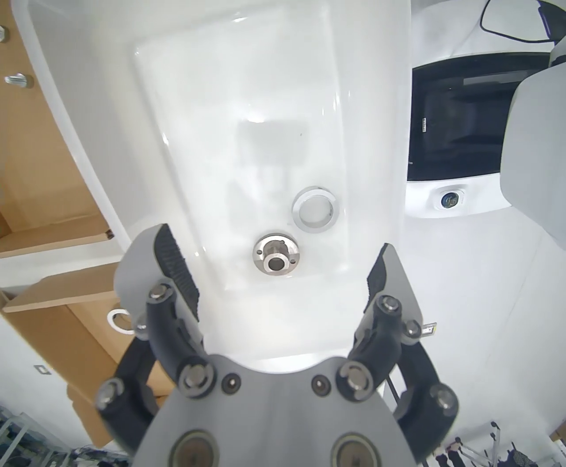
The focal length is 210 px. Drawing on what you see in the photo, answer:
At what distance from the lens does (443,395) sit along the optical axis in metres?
0.06

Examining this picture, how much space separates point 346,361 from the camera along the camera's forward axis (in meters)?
0.06

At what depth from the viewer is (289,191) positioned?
225 millimetres

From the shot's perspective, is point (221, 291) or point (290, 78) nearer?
point (290, 78)

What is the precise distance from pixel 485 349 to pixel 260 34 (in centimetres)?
234.8

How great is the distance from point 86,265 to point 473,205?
914 mm

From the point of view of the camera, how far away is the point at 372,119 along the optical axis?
0.19 m

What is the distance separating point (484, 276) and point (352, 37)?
1.61 m

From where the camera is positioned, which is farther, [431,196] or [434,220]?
[434,220]

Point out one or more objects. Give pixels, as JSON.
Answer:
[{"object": "ring", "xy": [111, 317]}]

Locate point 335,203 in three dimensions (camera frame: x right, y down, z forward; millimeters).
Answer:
(63, -35, 223)

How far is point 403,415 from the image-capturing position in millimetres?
63

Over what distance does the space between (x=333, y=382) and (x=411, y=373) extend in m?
0.04

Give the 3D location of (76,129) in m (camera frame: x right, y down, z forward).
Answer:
(-0.118, -0.063, 0.116)

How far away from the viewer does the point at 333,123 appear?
0.644 feet

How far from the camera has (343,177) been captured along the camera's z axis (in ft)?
0.71

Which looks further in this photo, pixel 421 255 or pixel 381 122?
pixel 421 255

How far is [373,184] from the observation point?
220 millimetres
